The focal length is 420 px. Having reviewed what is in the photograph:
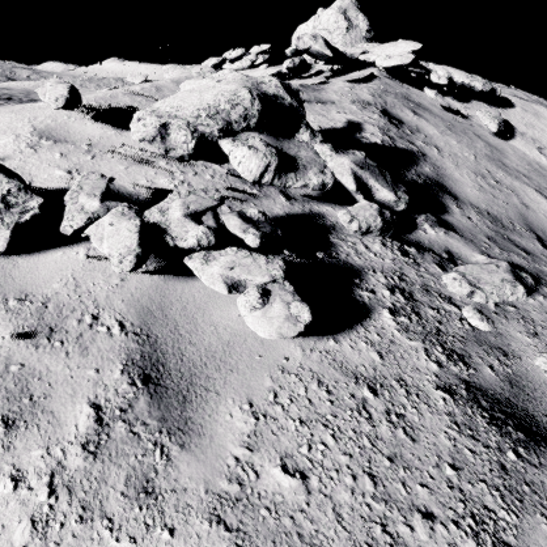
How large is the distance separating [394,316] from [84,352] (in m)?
2.37

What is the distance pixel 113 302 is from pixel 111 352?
1.49 ft

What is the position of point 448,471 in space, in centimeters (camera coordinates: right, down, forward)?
(104, 118, 243)

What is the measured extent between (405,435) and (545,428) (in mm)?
1118

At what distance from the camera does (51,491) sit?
1976 millimetres

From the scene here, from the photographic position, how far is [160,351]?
2694mm

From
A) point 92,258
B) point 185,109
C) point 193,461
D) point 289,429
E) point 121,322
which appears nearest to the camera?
point 193,461

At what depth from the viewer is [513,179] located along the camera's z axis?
7495 millimetres

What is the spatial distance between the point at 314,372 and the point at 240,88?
9.91 feet

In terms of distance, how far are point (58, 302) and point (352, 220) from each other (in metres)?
2.73

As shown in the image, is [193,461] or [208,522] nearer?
[208,522]

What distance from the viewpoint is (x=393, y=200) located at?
4850 millimetres

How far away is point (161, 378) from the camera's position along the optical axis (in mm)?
2531

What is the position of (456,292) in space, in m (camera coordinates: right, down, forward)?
(1.75, 0.18, 3.95)

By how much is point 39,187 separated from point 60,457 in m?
2.78

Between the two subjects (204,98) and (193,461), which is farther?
(204,98)

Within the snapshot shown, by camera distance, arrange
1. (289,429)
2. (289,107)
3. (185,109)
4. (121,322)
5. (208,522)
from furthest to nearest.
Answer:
(289,107) → (185,109) → (121,322) → (289,429) → (208,522)

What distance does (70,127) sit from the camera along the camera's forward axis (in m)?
5.09

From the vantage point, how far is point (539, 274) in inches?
195

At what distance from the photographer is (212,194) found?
360 cm

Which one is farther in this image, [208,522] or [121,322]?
[121,322]

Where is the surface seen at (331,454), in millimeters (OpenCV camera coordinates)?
(336, 1038, 2360)

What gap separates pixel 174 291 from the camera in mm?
3172
